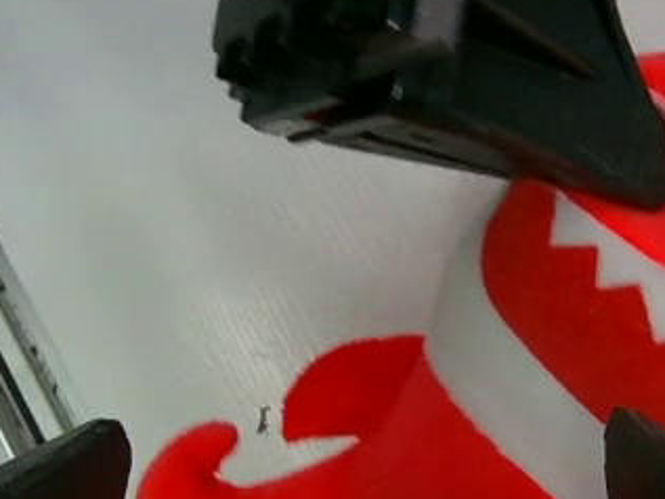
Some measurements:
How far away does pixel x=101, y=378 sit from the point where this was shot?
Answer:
15.2 in
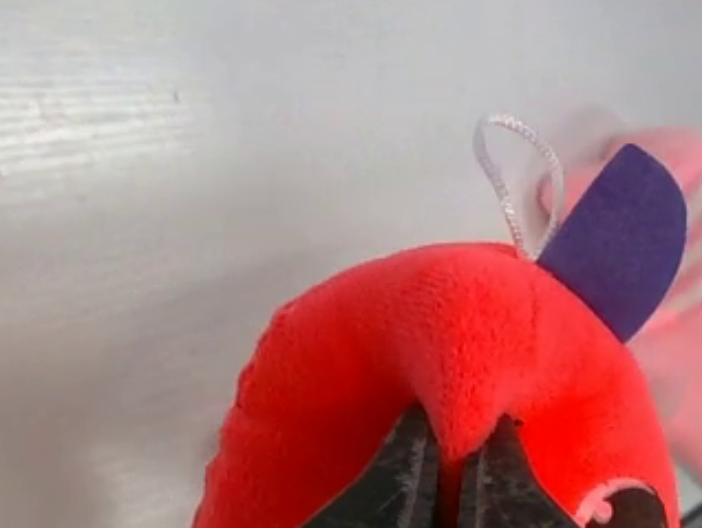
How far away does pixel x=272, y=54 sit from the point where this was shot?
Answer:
14.1 in
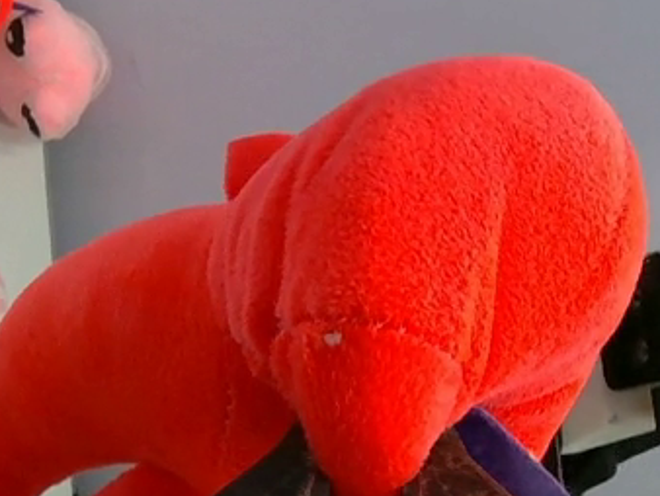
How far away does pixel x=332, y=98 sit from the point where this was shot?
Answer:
30.7 in
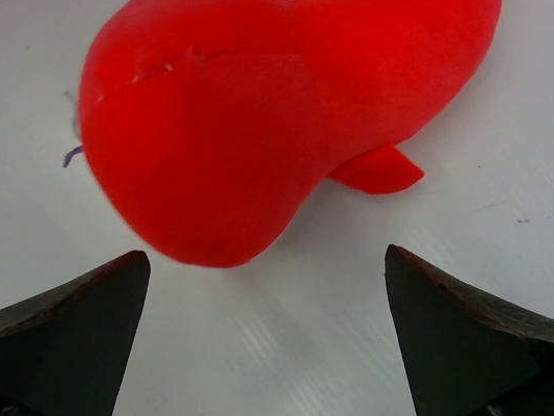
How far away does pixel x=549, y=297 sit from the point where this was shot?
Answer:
8.5 in
